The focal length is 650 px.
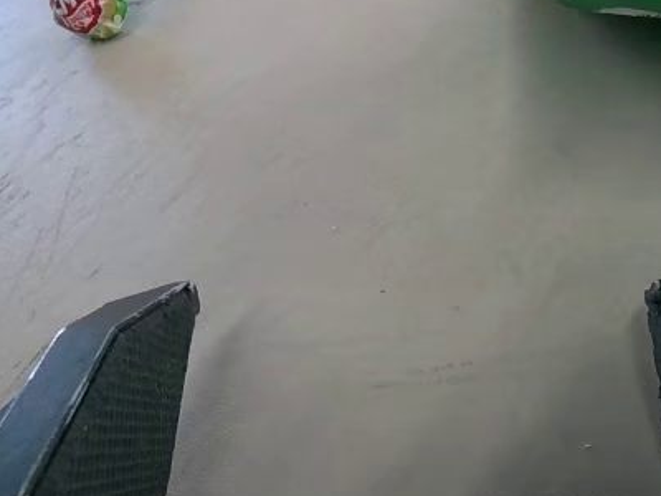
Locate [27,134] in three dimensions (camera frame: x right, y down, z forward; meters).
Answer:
(-0.082, -0.030, 0.178)

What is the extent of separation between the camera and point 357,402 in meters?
0.105

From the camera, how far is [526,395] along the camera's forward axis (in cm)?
10.1

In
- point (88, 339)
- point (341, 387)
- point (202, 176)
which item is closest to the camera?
point (88, 339)

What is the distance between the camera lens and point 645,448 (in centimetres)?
9.3

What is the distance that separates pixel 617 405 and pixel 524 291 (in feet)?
0.082

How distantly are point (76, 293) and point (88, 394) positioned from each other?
70 mm

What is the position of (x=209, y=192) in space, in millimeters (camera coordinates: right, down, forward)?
(-27, -12, 146)

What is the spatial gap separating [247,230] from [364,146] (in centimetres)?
3.4

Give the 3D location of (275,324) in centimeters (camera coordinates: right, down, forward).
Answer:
(-1.0, 1.4, 11.8)

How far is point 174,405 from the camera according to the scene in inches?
3.49

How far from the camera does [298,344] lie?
0.114 meters

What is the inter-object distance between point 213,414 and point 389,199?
55 millimetres

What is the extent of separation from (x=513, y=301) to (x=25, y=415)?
79 millimetres

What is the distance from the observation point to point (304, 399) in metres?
0.107

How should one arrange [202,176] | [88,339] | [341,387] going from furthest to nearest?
[202,176]
[341,387]
[88,339]

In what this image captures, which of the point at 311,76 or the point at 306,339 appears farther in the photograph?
the point at 311,76

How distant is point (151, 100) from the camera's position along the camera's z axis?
0.180 m

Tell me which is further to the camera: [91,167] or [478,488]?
[91,167]

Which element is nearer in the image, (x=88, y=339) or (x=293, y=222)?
(x=88, y=339)

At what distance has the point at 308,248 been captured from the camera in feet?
0.424

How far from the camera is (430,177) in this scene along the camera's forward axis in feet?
0.449
